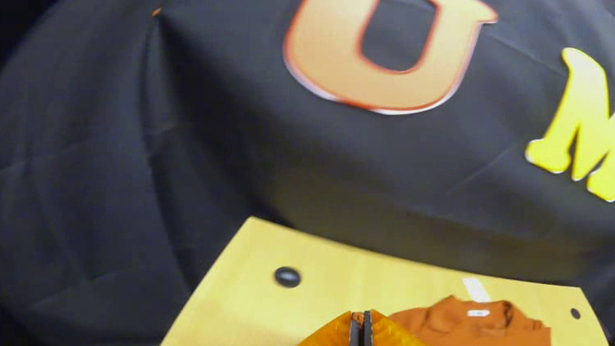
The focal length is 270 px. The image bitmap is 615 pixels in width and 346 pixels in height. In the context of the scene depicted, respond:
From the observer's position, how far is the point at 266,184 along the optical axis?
20.49 inches

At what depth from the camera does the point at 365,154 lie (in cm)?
41.8

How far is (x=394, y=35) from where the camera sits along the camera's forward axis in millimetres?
332

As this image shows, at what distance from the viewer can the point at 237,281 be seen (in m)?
0.41

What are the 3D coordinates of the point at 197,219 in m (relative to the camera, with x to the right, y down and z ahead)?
(-0.269, 0.116, 0.581)

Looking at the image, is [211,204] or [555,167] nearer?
[555,167]

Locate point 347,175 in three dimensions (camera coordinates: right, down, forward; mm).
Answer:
(68, 4, 446)

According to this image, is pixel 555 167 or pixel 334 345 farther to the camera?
pixel 555 167

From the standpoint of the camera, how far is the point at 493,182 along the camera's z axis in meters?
0.38

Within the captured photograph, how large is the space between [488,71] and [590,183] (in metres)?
0.37

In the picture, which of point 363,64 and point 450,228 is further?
point 450,228

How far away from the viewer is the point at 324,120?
40.9 centimetres

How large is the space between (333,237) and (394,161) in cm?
25.0

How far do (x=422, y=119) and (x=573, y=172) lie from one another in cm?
35.2

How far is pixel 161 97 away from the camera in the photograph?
1.449 ft

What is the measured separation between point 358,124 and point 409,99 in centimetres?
9.2

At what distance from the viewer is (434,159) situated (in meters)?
0.39

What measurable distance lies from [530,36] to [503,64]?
10.0 cm

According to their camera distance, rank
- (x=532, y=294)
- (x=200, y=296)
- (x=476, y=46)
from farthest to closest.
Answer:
(x=532, y=294) → (x=200, y=296) → (x=476, y=46)

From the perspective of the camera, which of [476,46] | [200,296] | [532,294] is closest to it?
[476,46]

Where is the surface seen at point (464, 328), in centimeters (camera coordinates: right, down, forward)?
(27.6, 32.5, 33.4)

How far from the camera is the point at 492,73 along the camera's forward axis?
12.31 inches

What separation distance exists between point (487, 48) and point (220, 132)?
490 mm
